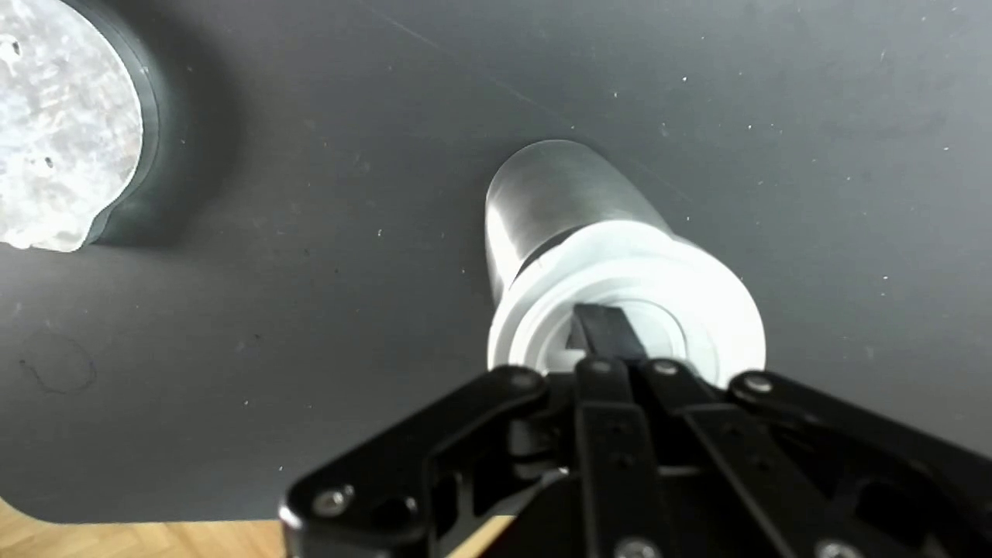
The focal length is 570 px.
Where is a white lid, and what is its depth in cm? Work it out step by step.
Position in the image: (625, 266)
Endpoints: (507, 290), (757, 311)
Apparent span = sqrt((757 - 507)^2 + (311 - 290)^2) = 251 px
Real span: about 7.5 cm
Depth = focal length * real span / apparent span = 570 * 7.5 / 251 = 17.0 cm
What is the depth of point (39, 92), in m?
0.35
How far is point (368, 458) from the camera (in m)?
0.10
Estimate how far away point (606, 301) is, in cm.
16.8
